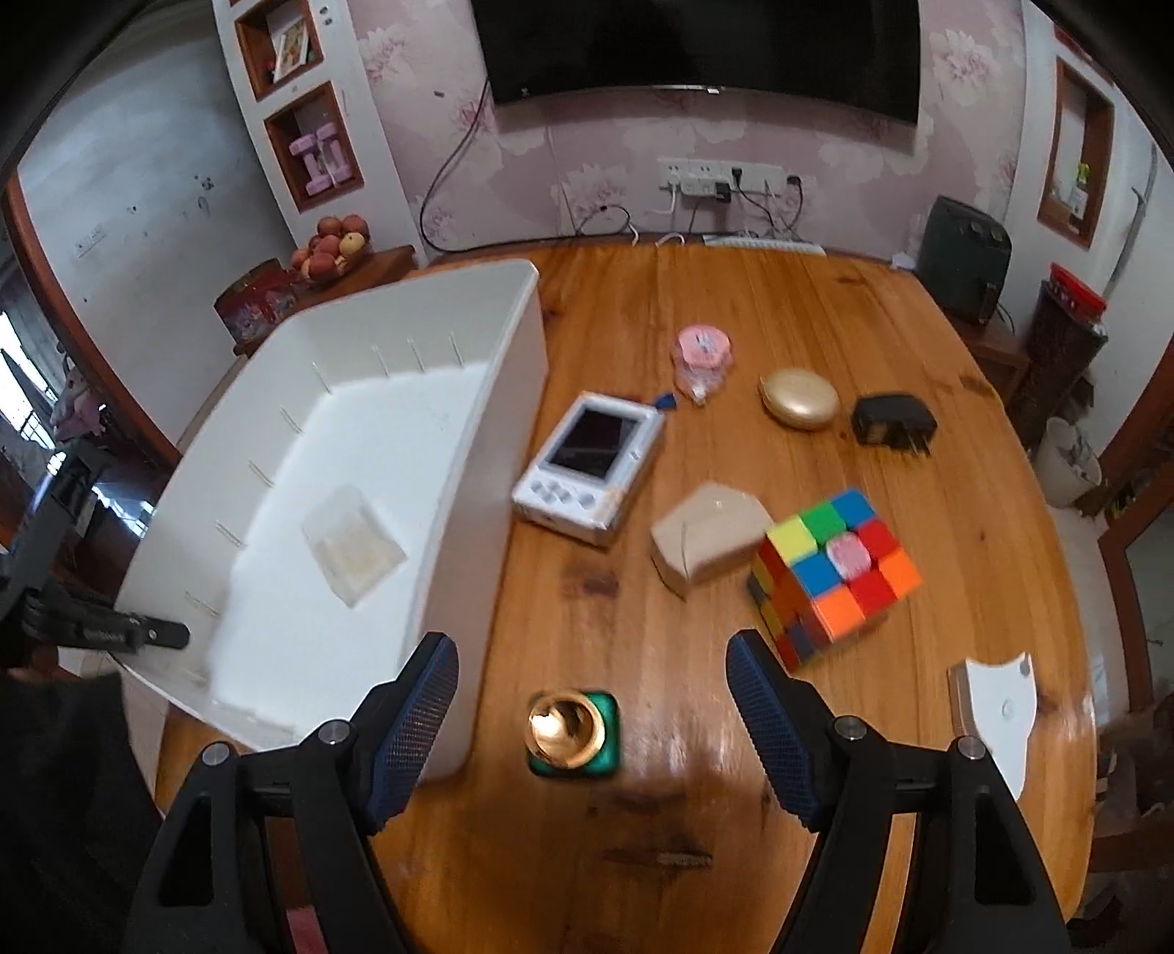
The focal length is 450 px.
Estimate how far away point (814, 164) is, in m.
0.83
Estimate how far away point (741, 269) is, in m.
0.41
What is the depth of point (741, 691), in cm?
10.2
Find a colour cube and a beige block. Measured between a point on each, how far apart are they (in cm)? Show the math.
Colour cube: pixel (829, 568), depth ~ 16.7 cm
Beige block: pixel (715, 528), depth ~ 22.0 cm
Difference in the image plane ~ 3.9 cm
Depth difference = 22.0 - 16.7 = 5.3 cm
Straight-line distance = sqrt(difference in the image plane**2 + depth difference**2) = sqrt(3.9**2 + 5.3**2) = 6.6 cm
